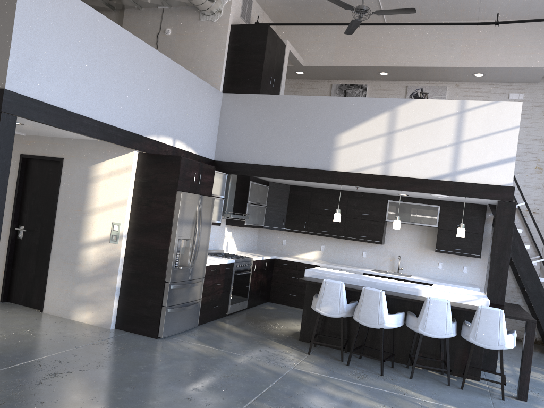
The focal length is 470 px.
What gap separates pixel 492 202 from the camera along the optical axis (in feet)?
24.2

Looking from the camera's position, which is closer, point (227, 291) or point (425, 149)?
point (425, 149)

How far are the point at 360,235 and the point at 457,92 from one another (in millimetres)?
3286

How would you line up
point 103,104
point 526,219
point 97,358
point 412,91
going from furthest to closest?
point 412,91 > point 526,219 > point 103,104 > point 97,358

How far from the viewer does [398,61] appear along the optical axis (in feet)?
28.0

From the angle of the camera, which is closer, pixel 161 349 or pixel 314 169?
pixel 161 349

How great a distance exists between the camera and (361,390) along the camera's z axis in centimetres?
472

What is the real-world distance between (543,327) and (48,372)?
23.1ft

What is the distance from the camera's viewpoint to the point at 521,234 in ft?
27.6

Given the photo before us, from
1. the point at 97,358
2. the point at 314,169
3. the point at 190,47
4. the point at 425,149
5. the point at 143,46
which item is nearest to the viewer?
the point at 97,358

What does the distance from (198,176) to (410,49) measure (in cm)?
490

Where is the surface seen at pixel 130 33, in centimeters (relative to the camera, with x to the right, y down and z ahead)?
(-163, -204, 541)

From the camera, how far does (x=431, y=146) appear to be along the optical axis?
645 centimetres

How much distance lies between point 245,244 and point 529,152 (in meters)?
5.47

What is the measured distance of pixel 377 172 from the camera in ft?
21.9

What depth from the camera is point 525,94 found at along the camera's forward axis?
853cm

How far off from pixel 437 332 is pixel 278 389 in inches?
77.9

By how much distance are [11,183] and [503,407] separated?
6.57 meters

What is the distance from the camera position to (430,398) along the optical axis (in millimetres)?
4749

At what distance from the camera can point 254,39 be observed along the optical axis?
754 centimetres

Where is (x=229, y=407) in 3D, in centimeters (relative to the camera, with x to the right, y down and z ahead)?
(-35, 162, 390)

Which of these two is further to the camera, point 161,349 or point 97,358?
point 161,349

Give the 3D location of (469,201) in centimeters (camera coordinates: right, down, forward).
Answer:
(327, -16, 781)
